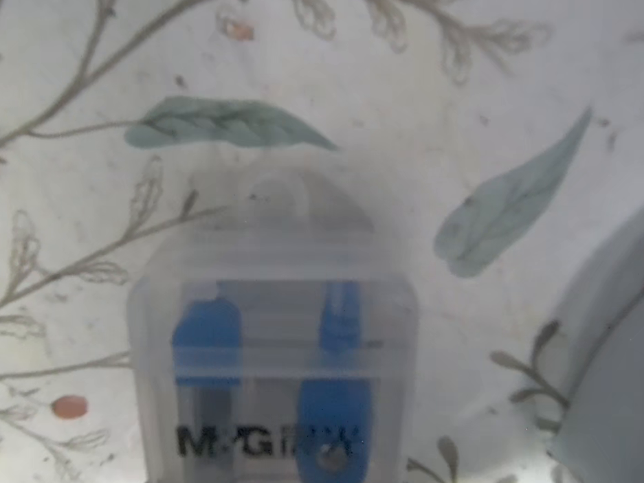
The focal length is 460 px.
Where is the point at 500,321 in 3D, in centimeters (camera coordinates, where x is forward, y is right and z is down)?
(9.0, 3.3, 1.4)

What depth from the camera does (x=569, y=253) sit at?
0.087m

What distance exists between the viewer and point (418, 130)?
79 millimetres

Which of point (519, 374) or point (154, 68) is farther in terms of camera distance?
point (519, 374)

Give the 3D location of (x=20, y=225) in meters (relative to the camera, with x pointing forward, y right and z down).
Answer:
(0.080, -0.056, -0.003)

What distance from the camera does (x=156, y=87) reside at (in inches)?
2.93

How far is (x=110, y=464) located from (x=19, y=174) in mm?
61

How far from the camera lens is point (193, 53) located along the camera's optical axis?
7.3 centimetres

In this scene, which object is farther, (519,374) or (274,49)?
(519,374)

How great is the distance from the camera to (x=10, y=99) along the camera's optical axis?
74 mm

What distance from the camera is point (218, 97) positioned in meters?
0.075

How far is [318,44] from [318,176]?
2.0 cm

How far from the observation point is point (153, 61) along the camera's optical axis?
0.073 metres

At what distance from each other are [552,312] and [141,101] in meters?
0.082

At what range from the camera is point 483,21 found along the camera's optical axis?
74 millimetres

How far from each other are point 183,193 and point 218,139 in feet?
0.036

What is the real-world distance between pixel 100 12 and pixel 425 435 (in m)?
0.095

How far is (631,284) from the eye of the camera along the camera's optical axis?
89mm

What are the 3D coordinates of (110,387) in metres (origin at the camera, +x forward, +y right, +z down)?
(0.092, -0.044, 0.028)

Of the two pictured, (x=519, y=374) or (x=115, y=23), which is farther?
(x=519, y=374)

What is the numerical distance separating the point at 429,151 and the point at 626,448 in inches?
2.22
